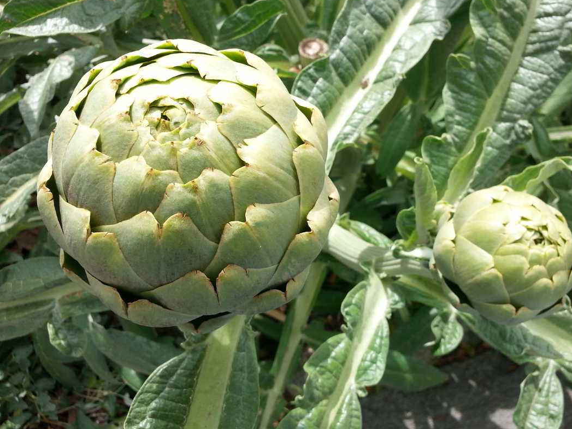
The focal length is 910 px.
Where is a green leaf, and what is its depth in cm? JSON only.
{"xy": [130, 348], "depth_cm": 49.1}
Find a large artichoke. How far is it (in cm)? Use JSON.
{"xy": [187, 186], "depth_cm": 33.7}
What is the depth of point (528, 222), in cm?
40.0
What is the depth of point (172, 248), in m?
0.34
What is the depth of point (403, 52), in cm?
47.0
